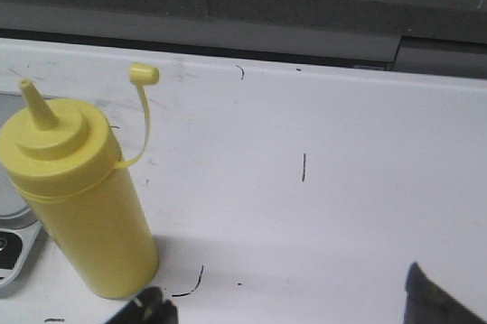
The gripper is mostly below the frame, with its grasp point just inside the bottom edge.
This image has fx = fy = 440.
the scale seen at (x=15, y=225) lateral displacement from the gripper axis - 218mm left
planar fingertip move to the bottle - 117mm left, 8mm up
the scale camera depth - 366mm
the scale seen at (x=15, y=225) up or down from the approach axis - down
